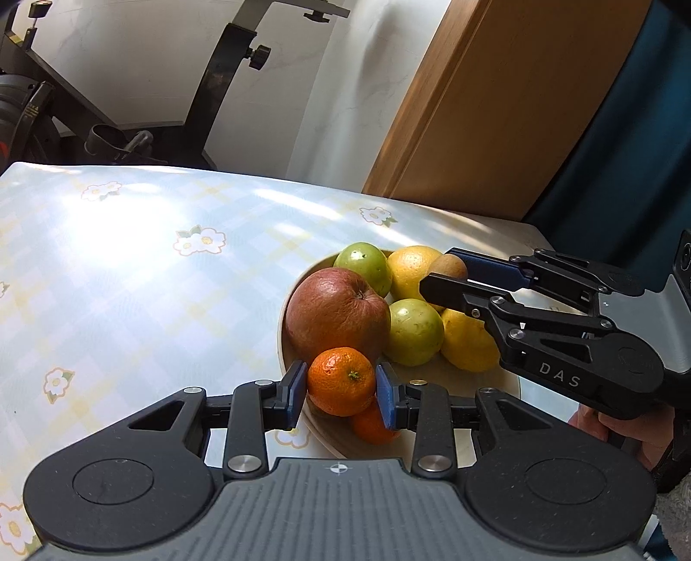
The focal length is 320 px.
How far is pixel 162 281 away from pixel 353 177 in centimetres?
42.3

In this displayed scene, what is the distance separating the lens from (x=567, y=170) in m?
0.458

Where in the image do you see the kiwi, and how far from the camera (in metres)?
(449, 268), 0.185 metres

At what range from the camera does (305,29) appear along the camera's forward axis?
0.648 meters

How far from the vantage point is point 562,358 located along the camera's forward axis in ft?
0.357

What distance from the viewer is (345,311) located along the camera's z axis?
174 millimetres

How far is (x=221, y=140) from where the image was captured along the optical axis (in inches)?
33.49

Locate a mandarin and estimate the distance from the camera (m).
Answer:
[340,380], 0.132 m

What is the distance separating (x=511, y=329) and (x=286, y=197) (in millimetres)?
263

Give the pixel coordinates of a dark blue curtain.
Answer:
[626, 151]

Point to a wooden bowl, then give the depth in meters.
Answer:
(453, 376), 0.239 meters

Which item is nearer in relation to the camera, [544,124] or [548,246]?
[544,124]

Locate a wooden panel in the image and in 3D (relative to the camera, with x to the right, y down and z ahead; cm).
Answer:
(496, 108), at (20.9, -24.5, 34.5)

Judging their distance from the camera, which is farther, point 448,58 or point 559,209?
point 559,209

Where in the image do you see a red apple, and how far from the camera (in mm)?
(336, 311), 173 mm

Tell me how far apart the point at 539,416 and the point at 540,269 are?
13.8 cm

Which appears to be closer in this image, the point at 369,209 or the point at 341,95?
the point at 369,209

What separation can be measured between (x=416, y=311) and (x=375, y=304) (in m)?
0.041

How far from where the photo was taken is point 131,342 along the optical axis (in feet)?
0.576

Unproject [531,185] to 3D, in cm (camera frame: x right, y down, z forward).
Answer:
(33.7, -18.8, 47.7)

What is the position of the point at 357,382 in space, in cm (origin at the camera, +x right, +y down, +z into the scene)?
(0.7, 3.9, 13.3)

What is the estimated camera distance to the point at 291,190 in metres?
0.341

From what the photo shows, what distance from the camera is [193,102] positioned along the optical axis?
51.2 centimetres
